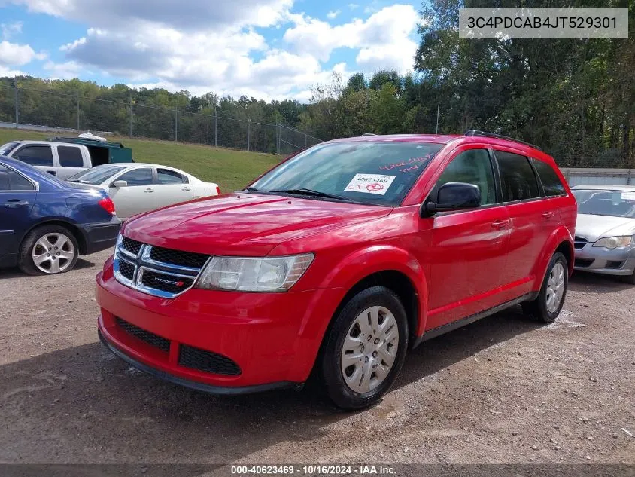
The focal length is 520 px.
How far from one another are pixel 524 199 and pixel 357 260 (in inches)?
94.9

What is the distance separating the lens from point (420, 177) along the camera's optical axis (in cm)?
365

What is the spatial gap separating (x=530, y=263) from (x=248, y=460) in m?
3.22

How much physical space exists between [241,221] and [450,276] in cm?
161

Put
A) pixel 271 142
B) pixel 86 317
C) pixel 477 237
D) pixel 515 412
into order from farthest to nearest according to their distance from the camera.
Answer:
pixel 271 142 → pixel 86 317 → pixel 477 237 → pixel 515 412

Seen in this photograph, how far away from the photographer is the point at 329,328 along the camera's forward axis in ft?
9.69

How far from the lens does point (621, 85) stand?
26870 mm

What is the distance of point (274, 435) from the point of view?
2924 mm

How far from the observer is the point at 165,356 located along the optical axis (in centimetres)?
290

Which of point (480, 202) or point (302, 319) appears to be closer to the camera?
point (302, 319)

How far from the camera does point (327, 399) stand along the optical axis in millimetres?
3076

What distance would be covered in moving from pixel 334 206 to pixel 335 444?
4.69 ft

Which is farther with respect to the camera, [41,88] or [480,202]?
[41,88]

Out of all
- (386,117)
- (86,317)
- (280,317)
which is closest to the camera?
(280,317)

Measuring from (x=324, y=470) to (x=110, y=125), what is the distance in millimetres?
31857

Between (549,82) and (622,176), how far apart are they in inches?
576

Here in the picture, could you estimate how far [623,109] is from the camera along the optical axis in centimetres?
2650

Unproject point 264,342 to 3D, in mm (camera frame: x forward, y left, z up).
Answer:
(2668, 271, -531)

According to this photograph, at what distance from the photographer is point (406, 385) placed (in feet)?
12.1

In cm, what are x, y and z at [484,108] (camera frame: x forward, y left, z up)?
(3373, -1078, 837)

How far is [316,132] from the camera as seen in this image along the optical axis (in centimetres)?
5734

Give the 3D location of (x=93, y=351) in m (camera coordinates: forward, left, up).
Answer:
(4.05, 1.74, -0.88)

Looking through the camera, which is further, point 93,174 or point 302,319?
point 93,174
